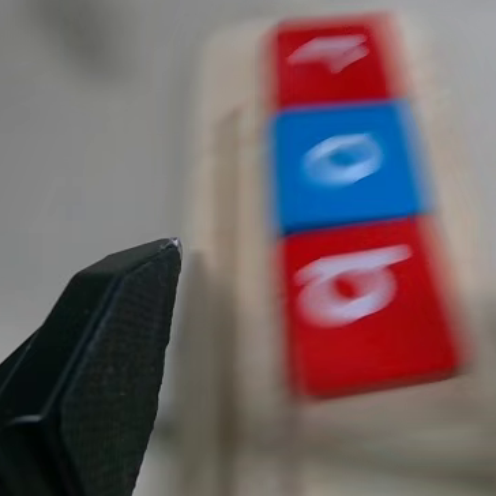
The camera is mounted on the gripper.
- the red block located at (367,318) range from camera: 9.5 centimeters
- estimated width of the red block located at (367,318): 2.8 centimeters
